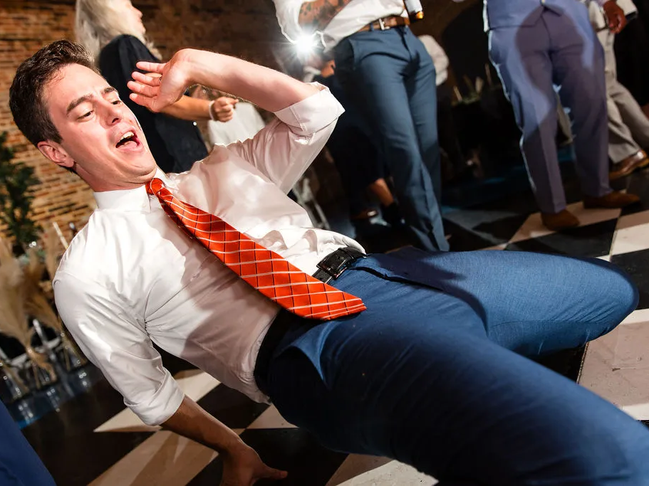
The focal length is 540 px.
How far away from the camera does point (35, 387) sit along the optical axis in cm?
249

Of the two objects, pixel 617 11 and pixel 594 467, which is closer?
pixel 594 467

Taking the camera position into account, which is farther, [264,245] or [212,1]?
[212,1]

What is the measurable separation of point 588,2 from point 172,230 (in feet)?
6.89

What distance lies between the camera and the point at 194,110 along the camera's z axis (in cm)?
185

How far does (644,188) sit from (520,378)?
1.71m

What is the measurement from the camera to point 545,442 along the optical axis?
1.82 feet

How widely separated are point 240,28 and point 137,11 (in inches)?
14.4

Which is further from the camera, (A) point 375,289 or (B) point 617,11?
(B) point 617,11

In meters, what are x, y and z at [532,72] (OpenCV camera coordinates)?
(0.73, -0.60, 1.87)

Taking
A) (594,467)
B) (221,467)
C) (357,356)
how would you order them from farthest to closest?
1. (221,467)
2. (357,356)
3. (594,467)

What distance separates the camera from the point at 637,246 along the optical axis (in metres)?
1.49

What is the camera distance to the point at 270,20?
6.50 ft

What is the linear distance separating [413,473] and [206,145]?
5.30ft

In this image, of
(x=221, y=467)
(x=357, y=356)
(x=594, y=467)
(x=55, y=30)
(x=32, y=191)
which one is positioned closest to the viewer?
(x=594, y=467)

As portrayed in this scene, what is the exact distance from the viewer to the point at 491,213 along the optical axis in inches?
93.1

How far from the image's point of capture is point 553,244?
1761mm

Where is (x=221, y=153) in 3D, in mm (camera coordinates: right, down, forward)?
(-201, -176, 1066)

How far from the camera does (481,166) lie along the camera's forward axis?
2.77 m

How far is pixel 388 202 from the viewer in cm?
262

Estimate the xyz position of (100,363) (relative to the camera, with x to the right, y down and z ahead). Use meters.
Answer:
(-0.38, 0.20, 0.92)

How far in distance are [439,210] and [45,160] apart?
8.86 feet

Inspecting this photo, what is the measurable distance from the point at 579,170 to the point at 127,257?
5.49ft
